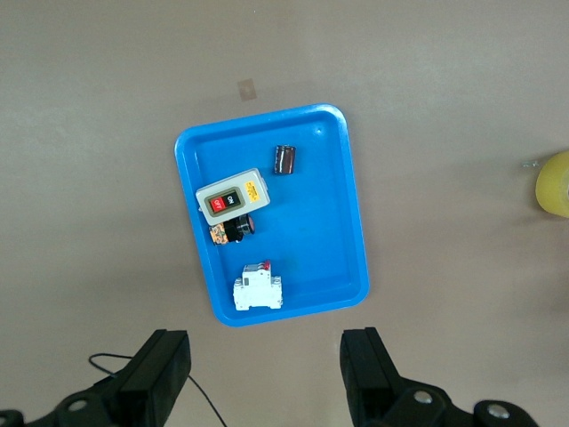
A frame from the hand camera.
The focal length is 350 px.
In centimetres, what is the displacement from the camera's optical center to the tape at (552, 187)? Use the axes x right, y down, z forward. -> (42.0, -4.8, 54.1)
